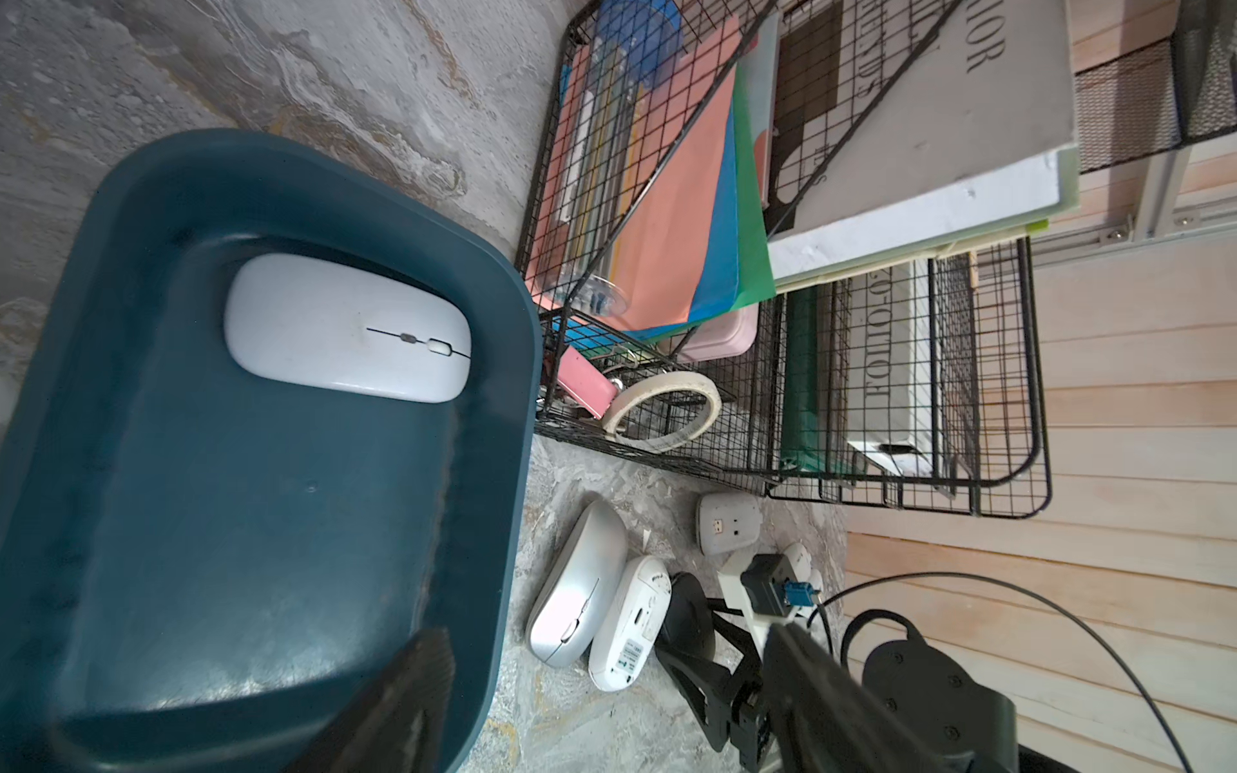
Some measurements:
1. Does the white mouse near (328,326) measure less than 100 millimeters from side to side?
yes
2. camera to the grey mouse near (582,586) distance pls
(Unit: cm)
Depth: 30.0 centimeters.
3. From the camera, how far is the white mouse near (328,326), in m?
The white mouse near (328,326) sits about 0.201 meters away.
